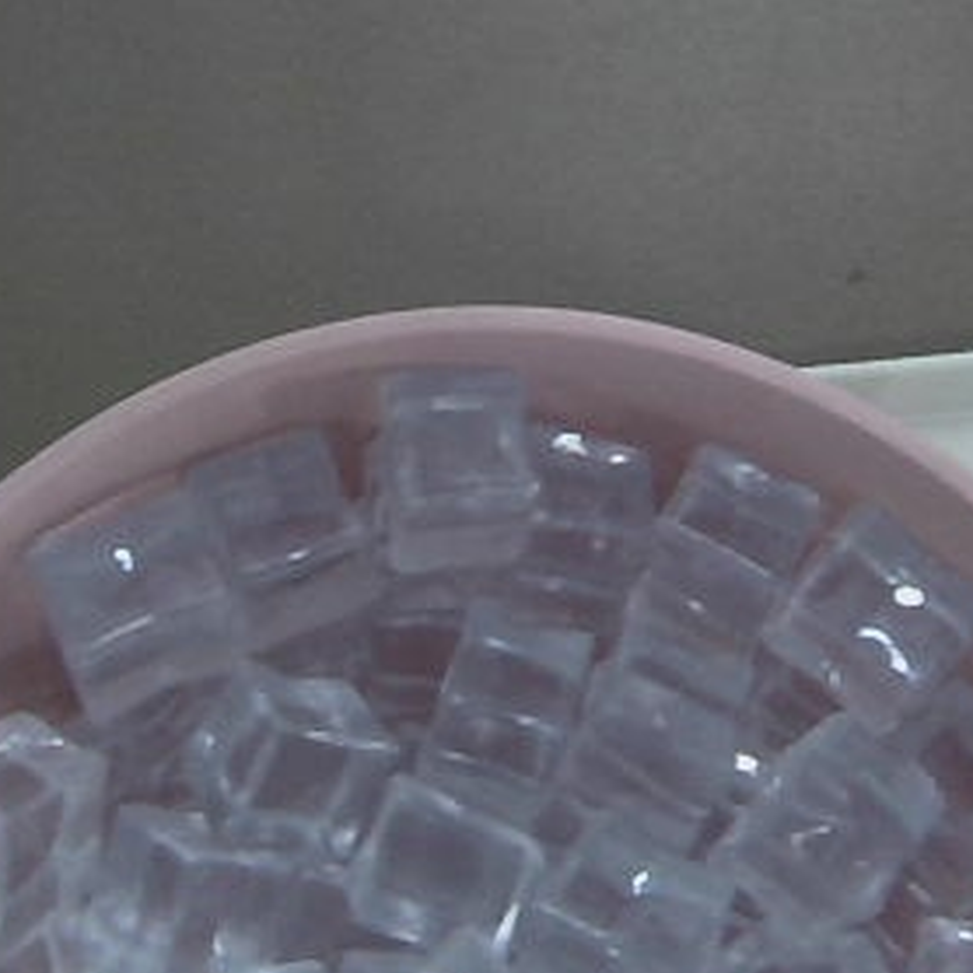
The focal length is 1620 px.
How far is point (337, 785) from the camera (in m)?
0.25
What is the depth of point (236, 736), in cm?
24.8
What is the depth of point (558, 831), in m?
0.24
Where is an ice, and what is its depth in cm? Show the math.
Location: (873, 617)
Edges: (810, 564), (943, 678)
Apparent span = √((943 − 810)² + (678 − 564)²) = 175 px
Actual span ≈ 2.4 cm
Distance from the camera = focal length × actual span ÷ apparent span = 1620 × 2.4 ÷ 175 = 22.2 cm
